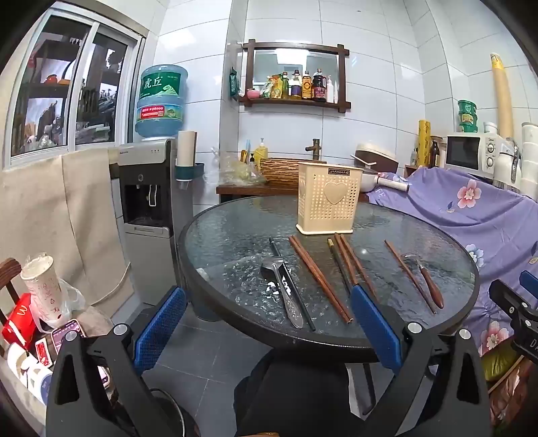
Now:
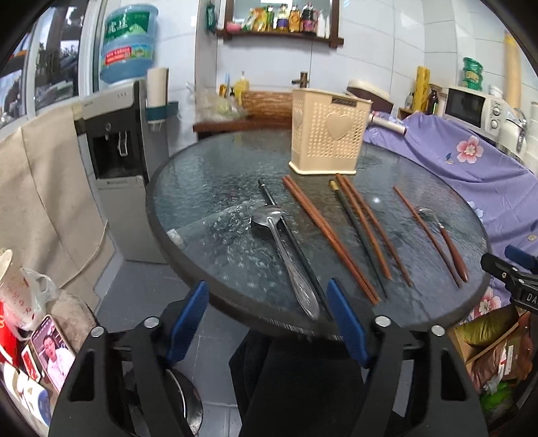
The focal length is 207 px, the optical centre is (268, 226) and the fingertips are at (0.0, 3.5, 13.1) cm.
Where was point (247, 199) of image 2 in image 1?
[259, 252]
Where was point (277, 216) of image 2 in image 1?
[280, 263]
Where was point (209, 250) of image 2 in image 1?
[228, 284]
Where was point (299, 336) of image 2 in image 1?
[287, 340]
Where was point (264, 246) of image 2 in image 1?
[268, 283]
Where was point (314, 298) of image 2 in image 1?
[301, 317]
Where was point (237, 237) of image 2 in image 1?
[249, 276]
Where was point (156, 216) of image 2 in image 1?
[187, 257]
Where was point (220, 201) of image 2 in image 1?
[238, 252]
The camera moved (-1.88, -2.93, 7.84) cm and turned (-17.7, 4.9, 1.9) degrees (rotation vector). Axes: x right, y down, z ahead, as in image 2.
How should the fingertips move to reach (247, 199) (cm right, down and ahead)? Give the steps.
Same point in image 1: (259, 252)
Lens distortion: small
With the camera's turn undone = (259, 252) rotated by (17.7, -4.9, -1.9) degrees = (241, 188)
Disparity in y = 188 - 199 = -11 px
Pixels from centre = 188 - 226 = -38 px
Depth = (focal length * move down - pixels from centre * move ahead) / disparity = (207 * (-2.93) - (-38) * 7.84) / (-11) = (-606.51 - (-297.92)) / (-11) = -308.59 / (-11) = 28.1 cm
Right of the camera = (x - centre x) * depth / focal length = (247 - 268) * 28.1 / 207 = -2.9 cm
Down from the camera = (y - centre y) * depth / focal length = (199 - 226) * 28.1 / 207 = -3.7 cm
From the fingertips = (right, down, depth) - fingertips = (-2.9, -3.7, 28.1) - (0.0, 3.5, 13.1) = (-2.9, -7.2, 15.0) cm
If I closed now, would that point be between the fingertips? no
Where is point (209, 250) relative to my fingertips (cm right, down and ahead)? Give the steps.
Same point in image 1: (228, 284)
Lens distortion: small
With the camera's turn undone = (228, 284) rotated by (17.7, -4.9, -1.9) degrees = (212, 221)
Disparity in y = 221 - 250 = -29 px
Pixels from centre = 221 - 226 = -5 px
Depth = (focal length * move down - pixels from centre * move ahead) / disparity = (207 * (-2.93) - (-5) * 7.84) / (-29) = (-606.51 - (-39.2)) / (-29) = -567.31 / (-29) = 19.6 cm
Right of the camera ~ -5.8 cm
Down from the camera ~ 2.4 cm
From the fingertips = (right, down, depth) - fingertips = (-5.8, 2.4, 19.6) - (0.0, 3.5, 13.1) = (-5.8, -1.1, 6.5) cm
If I closed now, would that point be between the fingertips? no
